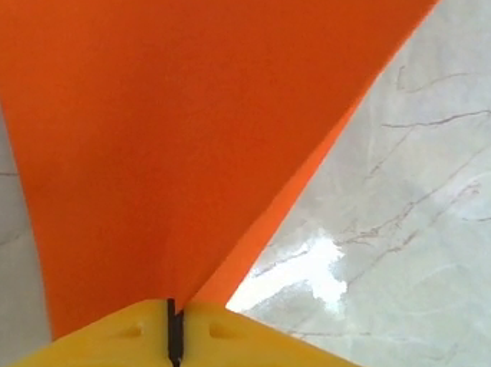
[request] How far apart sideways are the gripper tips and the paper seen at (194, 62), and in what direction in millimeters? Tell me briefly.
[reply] Should be 3 millimetres right.
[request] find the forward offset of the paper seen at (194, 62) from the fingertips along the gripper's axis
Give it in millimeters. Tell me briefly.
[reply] 26 millimetres in the pointing direction.
